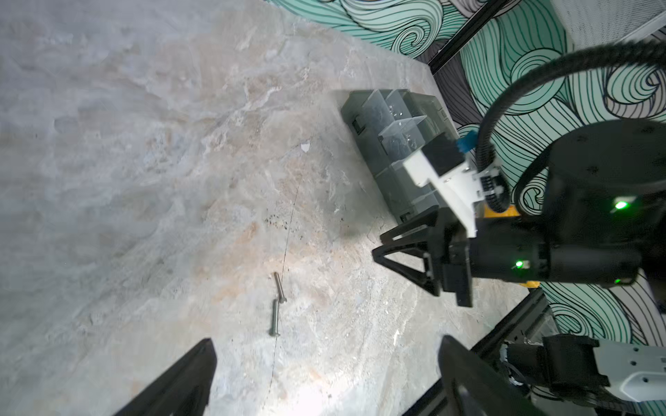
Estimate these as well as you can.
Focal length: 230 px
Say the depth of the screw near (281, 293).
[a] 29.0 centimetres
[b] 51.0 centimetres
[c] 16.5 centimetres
a
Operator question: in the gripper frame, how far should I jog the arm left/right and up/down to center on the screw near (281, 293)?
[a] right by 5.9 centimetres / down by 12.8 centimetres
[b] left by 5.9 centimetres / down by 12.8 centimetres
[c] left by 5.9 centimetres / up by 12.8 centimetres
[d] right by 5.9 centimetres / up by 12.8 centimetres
b
